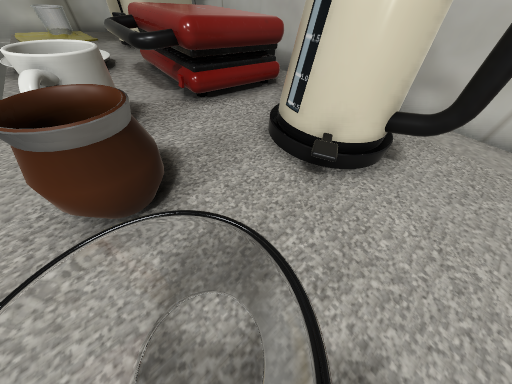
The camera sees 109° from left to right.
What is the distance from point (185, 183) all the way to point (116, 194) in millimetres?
74

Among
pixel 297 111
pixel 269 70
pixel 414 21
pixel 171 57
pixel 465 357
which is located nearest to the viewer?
pixel 465 357

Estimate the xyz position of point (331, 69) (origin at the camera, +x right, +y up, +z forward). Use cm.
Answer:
(7.5, 12.1, 18.1)

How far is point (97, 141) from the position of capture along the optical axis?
0.378 ft

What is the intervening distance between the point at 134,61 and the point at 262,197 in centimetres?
59.6

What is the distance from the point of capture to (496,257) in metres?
0.163

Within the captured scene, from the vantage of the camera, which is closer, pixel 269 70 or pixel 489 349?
pixel 489 349

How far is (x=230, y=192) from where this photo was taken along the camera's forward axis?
19.7cm

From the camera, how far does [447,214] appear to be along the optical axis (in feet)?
0.637

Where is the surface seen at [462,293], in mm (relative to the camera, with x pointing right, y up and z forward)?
(159, -78, 140)

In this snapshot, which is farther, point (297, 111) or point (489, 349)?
point (297, 111)

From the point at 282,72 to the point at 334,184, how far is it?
45.5cm

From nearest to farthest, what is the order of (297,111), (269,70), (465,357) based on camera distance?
(465,357) → (297,111) → (269,70)

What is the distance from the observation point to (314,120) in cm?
21.4

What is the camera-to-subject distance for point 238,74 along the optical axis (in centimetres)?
36.9

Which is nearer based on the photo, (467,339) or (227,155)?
(467,339)

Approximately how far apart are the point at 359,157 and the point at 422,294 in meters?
0.145

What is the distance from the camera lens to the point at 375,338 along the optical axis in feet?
0.388

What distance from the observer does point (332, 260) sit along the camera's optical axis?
15.2cm

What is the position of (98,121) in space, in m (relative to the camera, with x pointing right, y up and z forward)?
(-0.094, 0.042, 0.109)

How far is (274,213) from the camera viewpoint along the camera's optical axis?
0.181 metres

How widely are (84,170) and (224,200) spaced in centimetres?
10.8

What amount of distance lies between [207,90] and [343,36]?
10.18 inches
